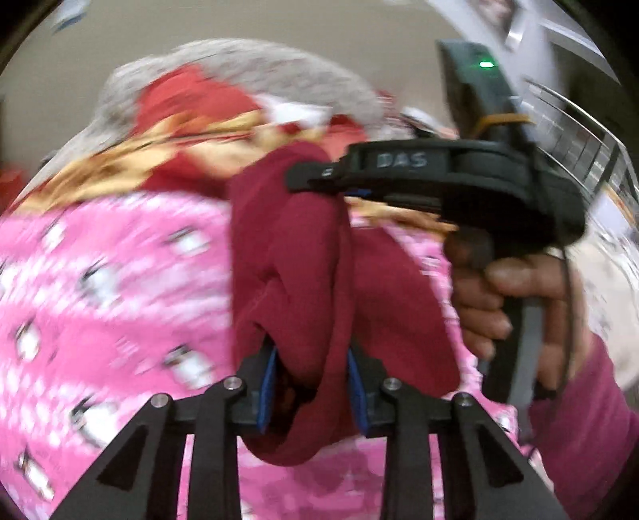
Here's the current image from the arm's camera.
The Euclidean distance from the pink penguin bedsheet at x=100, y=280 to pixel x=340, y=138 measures 86.2 centimeters.
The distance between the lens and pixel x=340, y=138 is 80.0 centimeters.
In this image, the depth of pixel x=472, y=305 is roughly 11.1 centimeters.
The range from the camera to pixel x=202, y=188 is 29.2 centimeters.
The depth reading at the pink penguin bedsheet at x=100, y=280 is 18.5 centimeters.
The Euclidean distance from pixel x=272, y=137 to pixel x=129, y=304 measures 38.8 centimeters.
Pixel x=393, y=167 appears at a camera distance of 8.4 centimeters.
